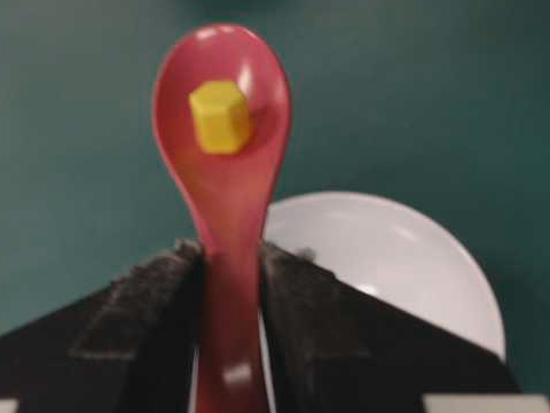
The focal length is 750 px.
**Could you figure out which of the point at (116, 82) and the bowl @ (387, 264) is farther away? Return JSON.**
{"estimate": "point at (116, 82)"}

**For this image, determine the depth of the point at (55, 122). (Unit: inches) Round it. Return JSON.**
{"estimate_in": 20}

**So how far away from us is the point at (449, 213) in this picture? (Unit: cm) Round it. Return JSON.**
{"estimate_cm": 42}

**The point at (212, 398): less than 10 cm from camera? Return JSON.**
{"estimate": false}

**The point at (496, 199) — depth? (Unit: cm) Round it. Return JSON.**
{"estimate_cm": 42}

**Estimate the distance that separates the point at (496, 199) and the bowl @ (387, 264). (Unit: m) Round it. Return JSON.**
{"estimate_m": 0.09}

